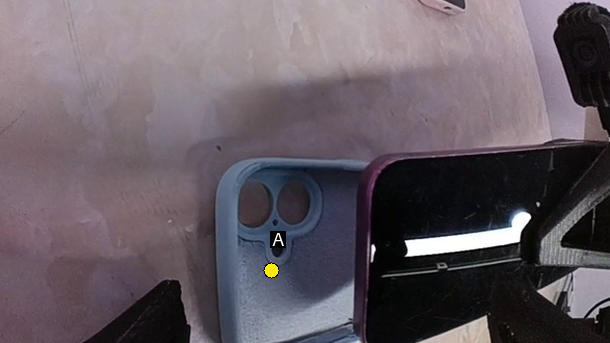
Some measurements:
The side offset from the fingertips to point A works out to 2.3 cm to the left.
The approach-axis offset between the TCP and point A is 2.5 cm.
